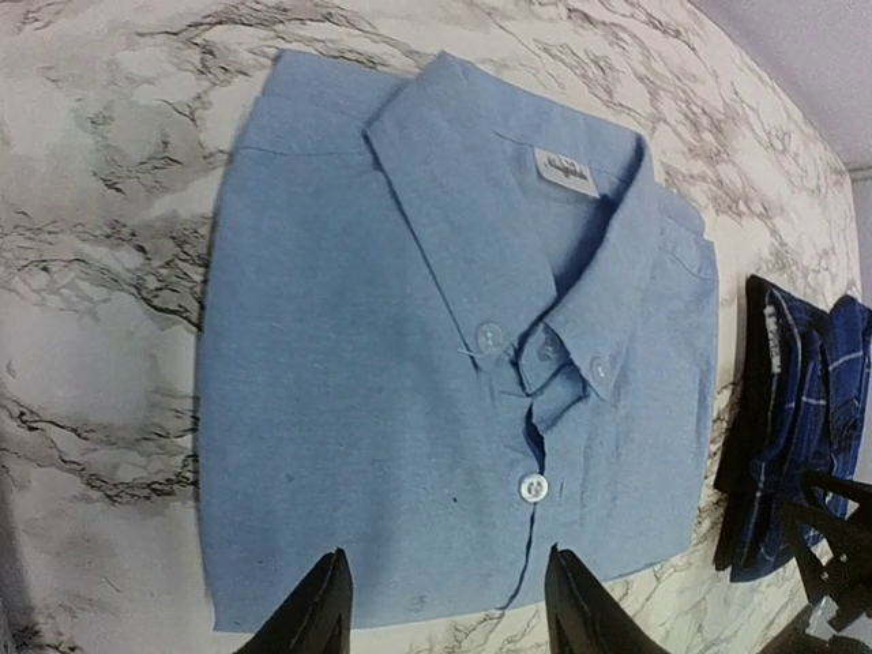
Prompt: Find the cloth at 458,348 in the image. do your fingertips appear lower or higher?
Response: Lower.

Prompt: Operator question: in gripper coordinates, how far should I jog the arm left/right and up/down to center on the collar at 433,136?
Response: Left by 0.5 cm and up by 8.8 cm.

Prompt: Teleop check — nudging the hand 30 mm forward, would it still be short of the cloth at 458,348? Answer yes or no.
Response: Yes.

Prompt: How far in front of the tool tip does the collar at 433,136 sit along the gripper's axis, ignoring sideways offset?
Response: 11.0 cm.

